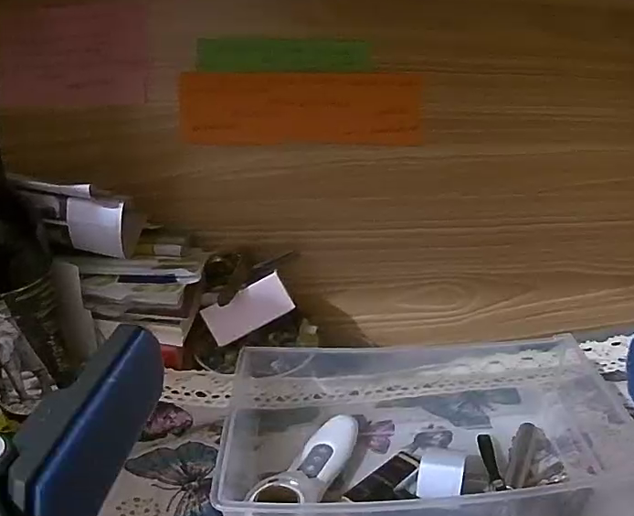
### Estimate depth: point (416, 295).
53.5 centimetres

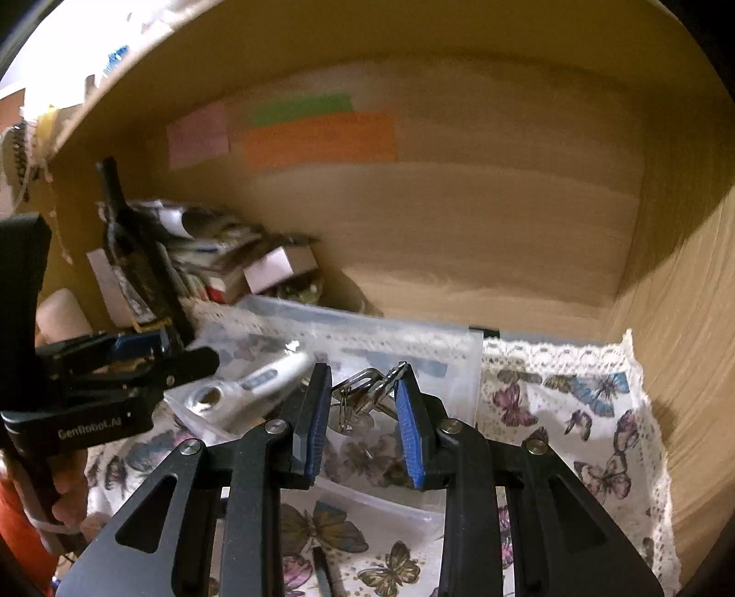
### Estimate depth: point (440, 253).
33.6 centimetres

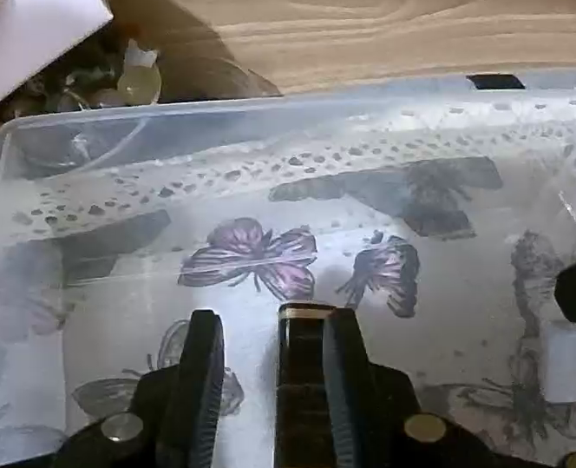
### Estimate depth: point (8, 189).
14.5 centimetres

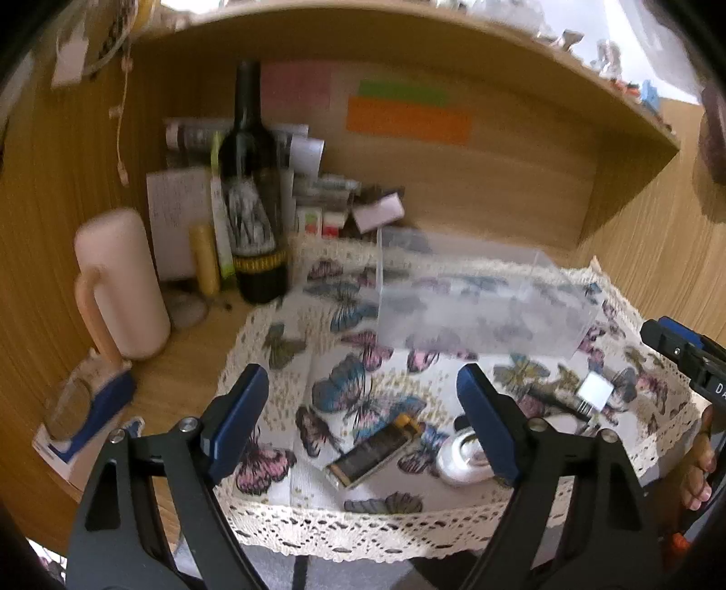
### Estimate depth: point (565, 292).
29.1 centimetres

